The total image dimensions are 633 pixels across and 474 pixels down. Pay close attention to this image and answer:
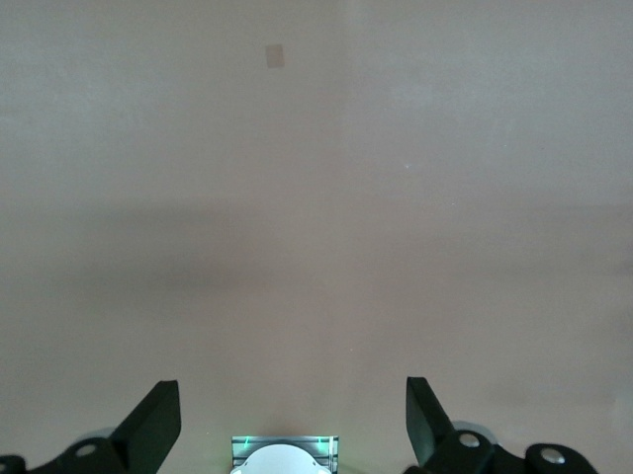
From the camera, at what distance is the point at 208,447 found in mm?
698

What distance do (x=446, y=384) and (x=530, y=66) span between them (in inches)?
20.74

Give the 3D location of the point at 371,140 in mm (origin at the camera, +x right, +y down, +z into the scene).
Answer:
(76, -149, 565)

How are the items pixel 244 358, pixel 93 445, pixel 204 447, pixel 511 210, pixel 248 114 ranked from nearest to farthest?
pixel 93 445 < pixel 248 114 < pixel 511 210 < pixel 244 358 < pixel 204 447

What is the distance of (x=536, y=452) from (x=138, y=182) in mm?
594

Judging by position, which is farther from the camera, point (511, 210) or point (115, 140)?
point (511, 210)

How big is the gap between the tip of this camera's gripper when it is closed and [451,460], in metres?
0.081

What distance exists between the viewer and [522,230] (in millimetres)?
606

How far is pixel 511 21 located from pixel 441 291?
1.338ft

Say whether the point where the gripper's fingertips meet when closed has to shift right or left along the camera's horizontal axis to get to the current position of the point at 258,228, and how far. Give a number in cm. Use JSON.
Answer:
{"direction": "left", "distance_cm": 8.4}

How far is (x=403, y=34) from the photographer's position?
52.9cm

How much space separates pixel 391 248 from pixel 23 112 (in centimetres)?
57.5

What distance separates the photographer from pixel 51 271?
1.983 feet

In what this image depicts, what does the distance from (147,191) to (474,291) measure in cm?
54.1

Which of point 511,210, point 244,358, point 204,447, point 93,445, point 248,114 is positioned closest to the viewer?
point 93,445

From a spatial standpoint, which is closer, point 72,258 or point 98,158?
point 98,158

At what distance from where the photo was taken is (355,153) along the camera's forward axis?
0.569 m

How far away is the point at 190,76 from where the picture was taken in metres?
0.536

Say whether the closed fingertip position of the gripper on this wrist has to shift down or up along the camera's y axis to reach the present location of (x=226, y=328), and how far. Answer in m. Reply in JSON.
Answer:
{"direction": "down", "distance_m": 0.083}

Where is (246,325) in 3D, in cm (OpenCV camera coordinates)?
(-12.1, 14.0, 63.7)

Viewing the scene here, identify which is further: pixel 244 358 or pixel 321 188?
pixel 244 358

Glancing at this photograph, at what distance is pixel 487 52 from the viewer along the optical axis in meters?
0.537

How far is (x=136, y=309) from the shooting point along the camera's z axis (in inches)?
24.58

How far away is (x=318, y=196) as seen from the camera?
584 mm

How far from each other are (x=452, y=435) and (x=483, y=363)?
630mm

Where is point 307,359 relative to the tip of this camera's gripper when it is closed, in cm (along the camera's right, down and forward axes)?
(-1.1, 14.1, 49.2)

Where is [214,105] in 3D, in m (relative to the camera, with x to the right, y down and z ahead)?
(-0.151, -0.195, 0.547)
